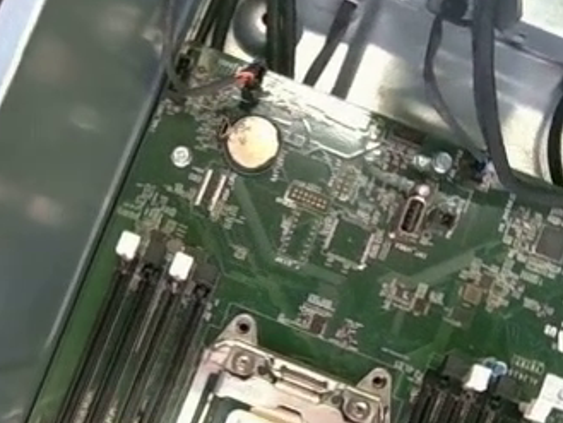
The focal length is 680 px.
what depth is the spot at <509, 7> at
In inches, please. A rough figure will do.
Roughly 8 in.
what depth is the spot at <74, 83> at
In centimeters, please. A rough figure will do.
I'd say 18 cm.
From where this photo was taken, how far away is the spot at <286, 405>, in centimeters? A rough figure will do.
Roughly 25 cm.
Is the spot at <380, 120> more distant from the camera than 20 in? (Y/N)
N
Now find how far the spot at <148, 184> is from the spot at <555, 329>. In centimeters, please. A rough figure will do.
Best guess: 17 cm.
